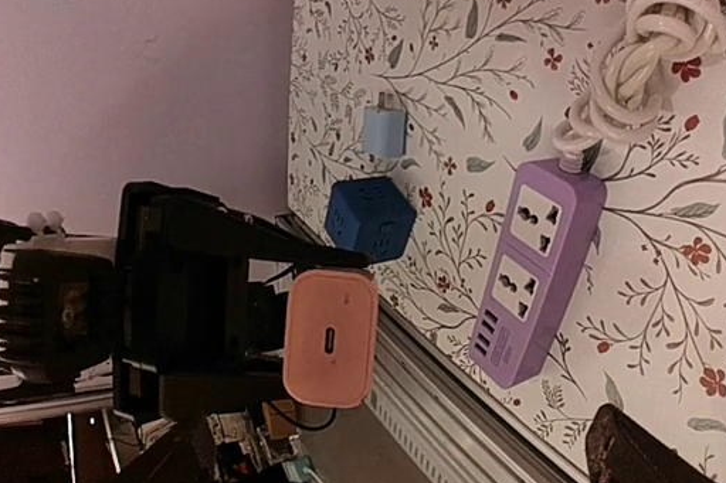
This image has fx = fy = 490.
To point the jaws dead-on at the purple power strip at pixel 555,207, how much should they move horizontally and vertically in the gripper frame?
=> 3.6 inches to the right, then 1.3 inches down
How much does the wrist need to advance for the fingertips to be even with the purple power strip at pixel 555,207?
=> 6.8 inches
